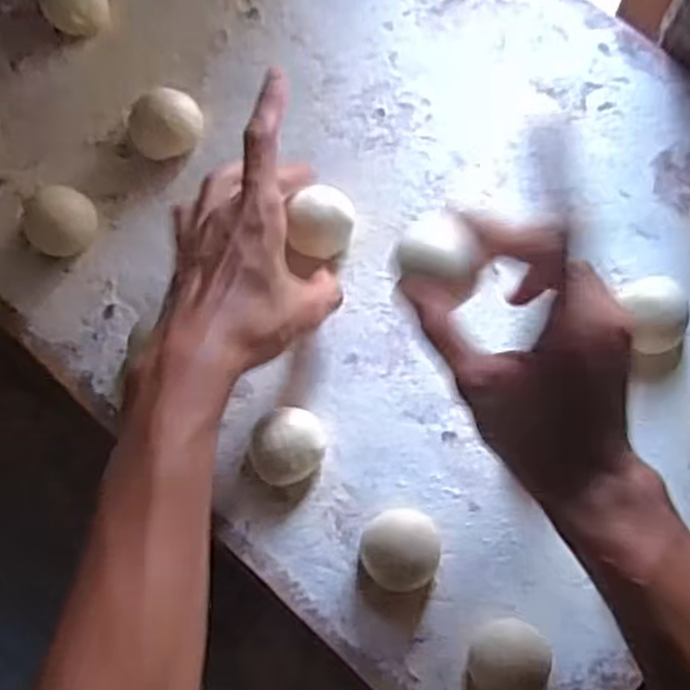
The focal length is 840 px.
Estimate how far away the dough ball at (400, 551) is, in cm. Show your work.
Edge pixels: (401, 507), (401, 595)
True size ≈ 4.8 cm
Size in the image = 595 − 507 = 88 px
Distance = focal length × true size / size in the image = 840 × 4.8 / 88 = 45.8 cm
